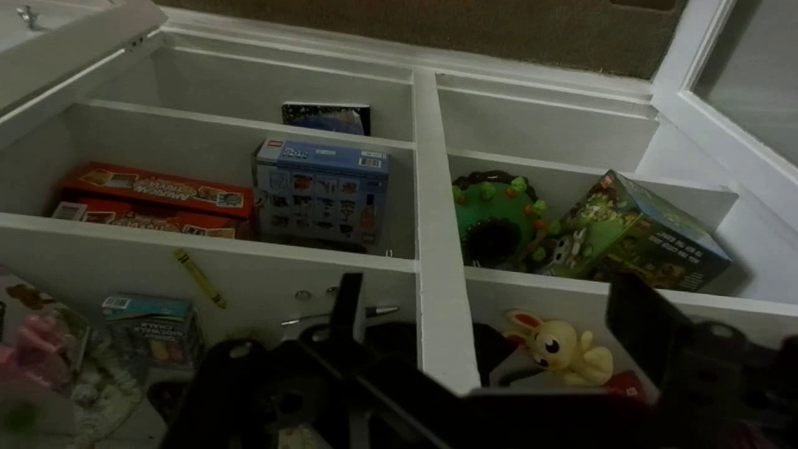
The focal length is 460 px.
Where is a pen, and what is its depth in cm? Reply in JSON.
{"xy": [181, 256], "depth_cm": 46.5}
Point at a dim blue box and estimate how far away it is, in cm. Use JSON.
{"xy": [322, 181], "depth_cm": 66.8}
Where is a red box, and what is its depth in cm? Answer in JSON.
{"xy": [84, 209], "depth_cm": 66.6}
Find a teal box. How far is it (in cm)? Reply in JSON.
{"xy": [151, 323], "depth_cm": 48.7}
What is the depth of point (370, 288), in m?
0.495
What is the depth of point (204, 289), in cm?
48.9
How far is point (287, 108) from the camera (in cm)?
98.0
